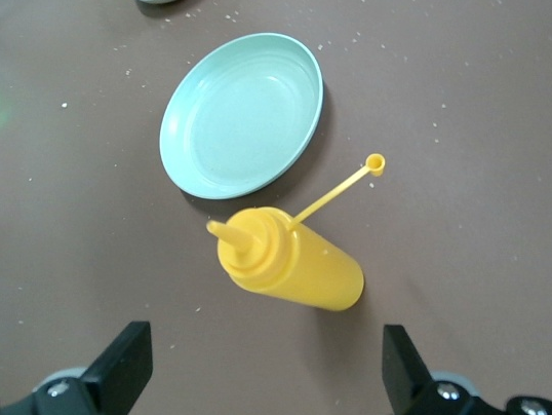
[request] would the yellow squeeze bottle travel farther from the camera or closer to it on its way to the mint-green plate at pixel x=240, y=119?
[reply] farther
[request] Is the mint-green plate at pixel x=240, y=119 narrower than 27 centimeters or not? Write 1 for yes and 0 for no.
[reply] 1
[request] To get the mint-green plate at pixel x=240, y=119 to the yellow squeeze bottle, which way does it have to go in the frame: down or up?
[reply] down
